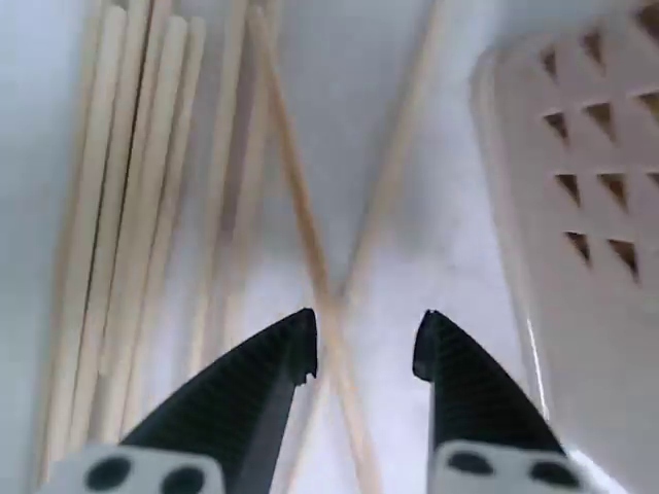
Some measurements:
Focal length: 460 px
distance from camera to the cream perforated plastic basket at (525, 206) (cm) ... 14
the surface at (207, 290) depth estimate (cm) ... 14
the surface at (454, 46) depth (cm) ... 14
